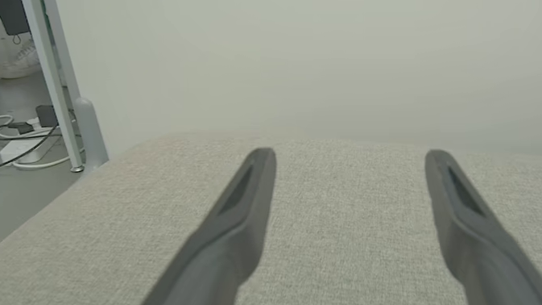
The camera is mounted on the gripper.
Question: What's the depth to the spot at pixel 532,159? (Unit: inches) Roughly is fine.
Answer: 15 inches

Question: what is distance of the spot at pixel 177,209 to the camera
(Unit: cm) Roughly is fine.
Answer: 35 centimeters

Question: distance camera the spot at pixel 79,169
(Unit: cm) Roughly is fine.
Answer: 116 centimeters

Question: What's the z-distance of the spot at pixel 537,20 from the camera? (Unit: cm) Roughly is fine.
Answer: 53 centimeters

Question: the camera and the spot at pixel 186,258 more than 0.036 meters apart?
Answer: yes

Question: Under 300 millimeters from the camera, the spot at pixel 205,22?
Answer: no

